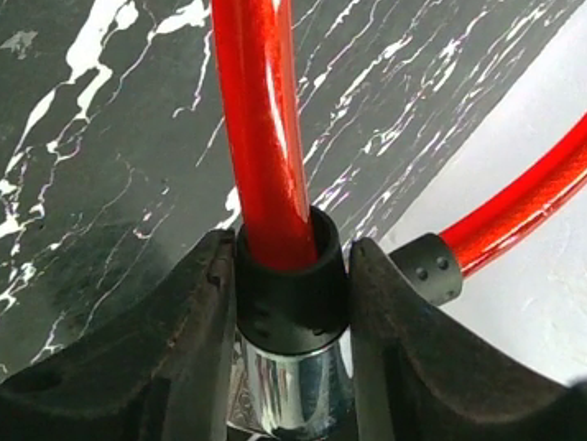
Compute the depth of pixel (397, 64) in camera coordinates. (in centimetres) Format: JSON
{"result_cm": 36.5}
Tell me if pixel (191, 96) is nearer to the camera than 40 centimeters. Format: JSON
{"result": true}
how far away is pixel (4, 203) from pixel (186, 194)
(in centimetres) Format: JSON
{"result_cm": 9.7}
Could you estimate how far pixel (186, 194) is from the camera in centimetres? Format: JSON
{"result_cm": 29.1}
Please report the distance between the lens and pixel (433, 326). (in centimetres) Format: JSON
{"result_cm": 9.6}
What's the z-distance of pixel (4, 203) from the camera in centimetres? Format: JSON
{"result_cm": 20.2}
